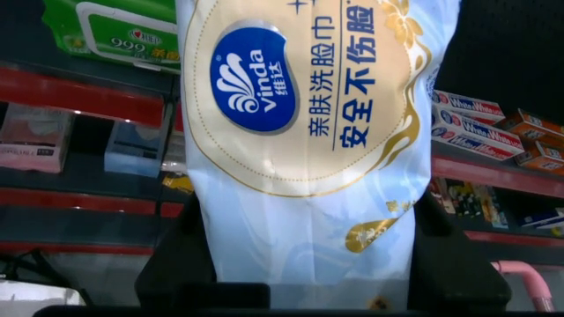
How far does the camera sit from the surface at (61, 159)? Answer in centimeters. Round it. ~64 cm
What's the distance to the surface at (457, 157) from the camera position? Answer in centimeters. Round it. ~53 cm
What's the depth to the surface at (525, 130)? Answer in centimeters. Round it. ~55 cm
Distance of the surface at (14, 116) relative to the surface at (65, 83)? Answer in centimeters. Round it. ~45 cm
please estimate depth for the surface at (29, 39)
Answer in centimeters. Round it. ~31 cm
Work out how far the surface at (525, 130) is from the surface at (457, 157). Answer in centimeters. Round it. ~16 cm
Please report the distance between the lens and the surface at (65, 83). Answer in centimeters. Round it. ~31 cm
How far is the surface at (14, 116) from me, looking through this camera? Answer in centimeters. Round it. ~61 cm
